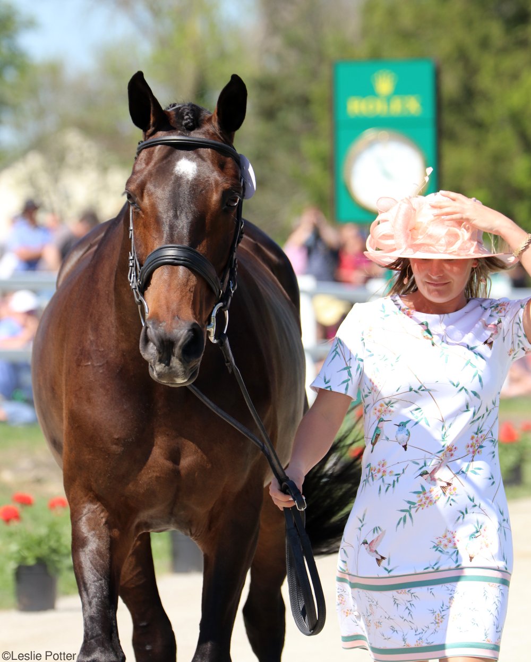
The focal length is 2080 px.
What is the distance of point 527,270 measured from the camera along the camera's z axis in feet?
20.0

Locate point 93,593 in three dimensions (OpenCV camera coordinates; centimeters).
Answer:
(-52, 79, 628)

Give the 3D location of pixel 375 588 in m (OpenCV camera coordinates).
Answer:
(0.31, 0.73, 5.93)

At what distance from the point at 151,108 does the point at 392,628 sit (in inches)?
65.7

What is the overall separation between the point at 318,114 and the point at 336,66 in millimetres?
48021

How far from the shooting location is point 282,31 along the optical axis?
2879 inches

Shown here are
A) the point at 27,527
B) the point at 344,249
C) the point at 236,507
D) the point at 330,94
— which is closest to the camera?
the point at 236,507

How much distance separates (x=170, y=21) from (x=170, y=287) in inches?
2248

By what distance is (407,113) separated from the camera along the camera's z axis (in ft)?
63.8

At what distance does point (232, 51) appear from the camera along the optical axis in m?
65.4

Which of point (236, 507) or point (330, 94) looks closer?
point (236, 507)

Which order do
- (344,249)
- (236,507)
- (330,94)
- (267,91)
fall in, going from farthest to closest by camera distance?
(267,91), (344,249), (330,94), (236,507)

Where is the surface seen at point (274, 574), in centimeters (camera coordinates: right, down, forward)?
(4, 102, 870)

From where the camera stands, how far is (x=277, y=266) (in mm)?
9961

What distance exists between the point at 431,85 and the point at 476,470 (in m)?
13.8

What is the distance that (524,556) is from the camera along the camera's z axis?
1274cm

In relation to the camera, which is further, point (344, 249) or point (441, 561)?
point (344, 249)

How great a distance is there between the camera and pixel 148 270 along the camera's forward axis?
5520 millimetres

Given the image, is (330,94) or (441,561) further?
(330,94)

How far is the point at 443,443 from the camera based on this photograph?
5.87 m

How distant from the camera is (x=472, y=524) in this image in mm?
5809

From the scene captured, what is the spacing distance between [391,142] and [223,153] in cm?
1320

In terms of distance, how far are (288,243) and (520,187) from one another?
33.2m
